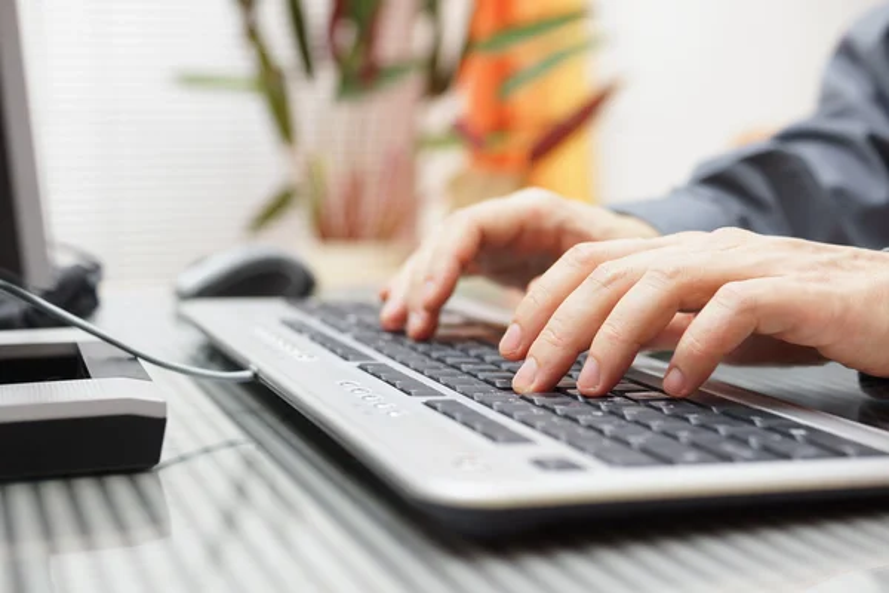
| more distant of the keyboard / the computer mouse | The computer mouse. |
